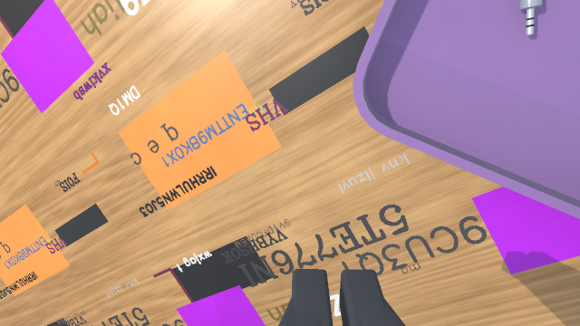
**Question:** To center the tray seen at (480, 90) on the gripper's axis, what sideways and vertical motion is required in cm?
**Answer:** 10 right, 4 up

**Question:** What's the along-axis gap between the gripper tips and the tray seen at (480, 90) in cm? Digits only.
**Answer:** 12

